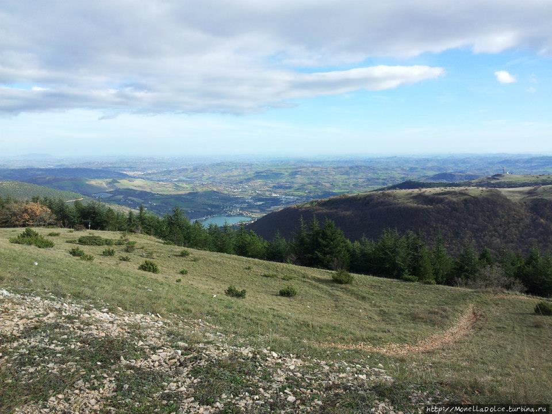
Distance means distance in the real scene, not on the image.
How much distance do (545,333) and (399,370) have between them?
13815 millimetres

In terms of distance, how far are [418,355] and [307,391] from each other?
7725 millimetres

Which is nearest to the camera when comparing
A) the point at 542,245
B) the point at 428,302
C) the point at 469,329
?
the point at 469,329

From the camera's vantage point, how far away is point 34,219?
46625 mm

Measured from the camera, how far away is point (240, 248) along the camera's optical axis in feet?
191

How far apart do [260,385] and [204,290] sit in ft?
42.8

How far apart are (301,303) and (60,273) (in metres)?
14.7

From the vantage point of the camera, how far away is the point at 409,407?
23.9 feet

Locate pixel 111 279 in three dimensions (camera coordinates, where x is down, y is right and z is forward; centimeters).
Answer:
(421, -955, 1734)

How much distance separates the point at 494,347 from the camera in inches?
602

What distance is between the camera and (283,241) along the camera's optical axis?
6844 cm

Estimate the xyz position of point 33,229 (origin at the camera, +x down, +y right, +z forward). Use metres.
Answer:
(2.58, -27.54, 33.94)

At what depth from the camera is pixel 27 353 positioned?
795 cm

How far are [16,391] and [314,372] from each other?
7328 millimetres

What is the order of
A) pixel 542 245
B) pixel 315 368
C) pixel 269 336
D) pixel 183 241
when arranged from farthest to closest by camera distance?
pixel 542 245, pixel 183 241, pixel 269 336, pixel 315 368

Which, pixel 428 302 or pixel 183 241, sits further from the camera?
pixel 183 241

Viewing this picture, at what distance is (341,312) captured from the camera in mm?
20000

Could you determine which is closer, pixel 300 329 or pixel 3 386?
pixel 3 386

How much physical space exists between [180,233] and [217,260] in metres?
37.1

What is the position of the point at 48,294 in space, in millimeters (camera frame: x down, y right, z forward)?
(3644, -9449, 12438)

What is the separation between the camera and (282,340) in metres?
11.8

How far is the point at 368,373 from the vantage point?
9.67 meters
